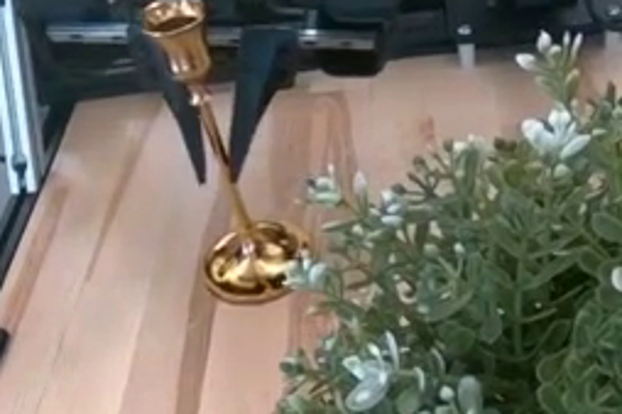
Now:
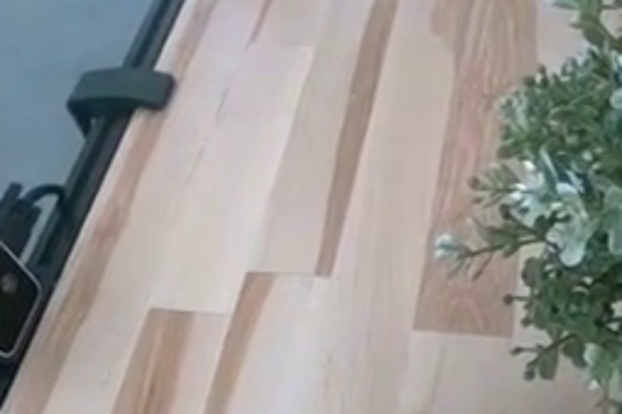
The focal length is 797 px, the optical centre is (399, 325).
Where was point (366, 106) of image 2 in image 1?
[205, 333]
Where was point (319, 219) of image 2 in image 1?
out of view
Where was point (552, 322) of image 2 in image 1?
out of view
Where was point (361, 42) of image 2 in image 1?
[197, 267]
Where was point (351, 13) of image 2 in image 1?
[186, 237]
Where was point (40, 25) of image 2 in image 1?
out of view
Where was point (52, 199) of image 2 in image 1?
out of view
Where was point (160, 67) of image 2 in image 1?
out of view
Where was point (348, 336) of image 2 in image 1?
out of view
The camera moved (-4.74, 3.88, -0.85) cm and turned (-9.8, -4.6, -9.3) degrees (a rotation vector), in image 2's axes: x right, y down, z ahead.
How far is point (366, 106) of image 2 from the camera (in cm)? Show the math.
In image 1: (205, 333)
Lens distortion: small
With the camera's turn undone = (205, 333) rotated by (9.8, 4.6, 9.3) degrees = (281, 171)
Parallax in x = 281 - 366 = -85 px
Pixels from centre = 281 - 399 = -118 px
Depth = (focal length * move right - pixels from centre * move ahead) / parallax = (797 * (-4.74) - (-118) * (-0.85)) / (-85) = (-3777.78 - 100.3) / (-85) = -3878.08 / (-85) = 45.6 cm
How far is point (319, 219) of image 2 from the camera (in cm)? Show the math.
In image 1: out of view, so can't triangulate
Estimated depth: about 41.5 cm
